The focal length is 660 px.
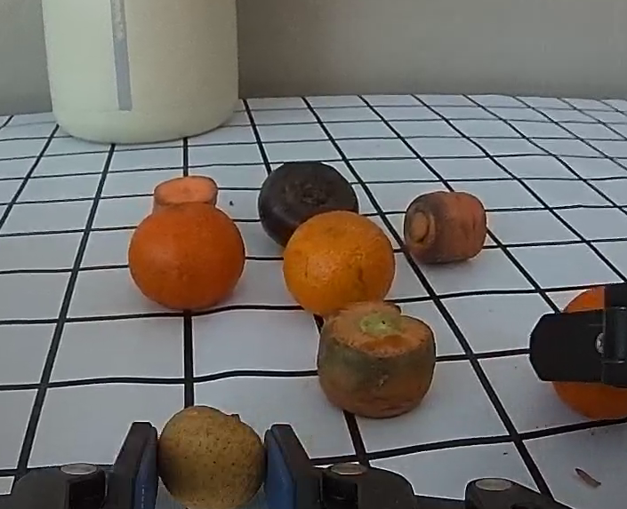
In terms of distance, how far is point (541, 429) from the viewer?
0.186m

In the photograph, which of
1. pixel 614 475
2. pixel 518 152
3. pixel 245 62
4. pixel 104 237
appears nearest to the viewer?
pixel 614 475

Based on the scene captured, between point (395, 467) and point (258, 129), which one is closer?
point (395, 467)

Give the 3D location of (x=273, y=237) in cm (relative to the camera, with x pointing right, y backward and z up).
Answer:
(-1.7, -28.0, 0.7)

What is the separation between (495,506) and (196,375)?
13.1cm

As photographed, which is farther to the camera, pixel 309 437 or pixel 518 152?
pixel 518 152

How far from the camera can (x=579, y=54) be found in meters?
0.581

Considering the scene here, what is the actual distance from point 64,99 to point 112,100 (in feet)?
0.133

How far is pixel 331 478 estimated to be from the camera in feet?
0.343

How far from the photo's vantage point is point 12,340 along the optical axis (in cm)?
21.5

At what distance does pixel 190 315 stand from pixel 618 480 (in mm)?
155

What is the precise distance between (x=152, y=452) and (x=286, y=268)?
0.107 metres

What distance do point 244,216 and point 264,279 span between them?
0.063m

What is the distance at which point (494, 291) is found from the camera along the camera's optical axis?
0.258 metres

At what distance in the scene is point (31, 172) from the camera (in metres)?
0.365

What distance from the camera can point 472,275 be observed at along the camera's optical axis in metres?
0.269

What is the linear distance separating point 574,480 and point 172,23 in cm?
33.7

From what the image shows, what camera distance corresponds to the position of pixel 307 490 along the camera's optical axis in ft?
0.347

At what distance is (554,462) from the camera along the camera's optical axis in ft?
0.568

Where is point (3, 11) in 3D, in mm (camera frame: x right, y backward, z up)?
(-249, -480, 205)

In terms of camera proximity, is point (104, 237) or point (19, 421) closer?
point (19, 421)

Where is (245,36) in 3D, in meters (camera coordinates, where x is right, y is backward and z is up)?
(-0.052, -0.526, 0.180)

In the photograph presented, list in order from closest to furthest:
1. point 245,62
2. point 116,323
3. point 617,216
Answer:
1. point 116,323
2. point 617,216
3. point 245,62
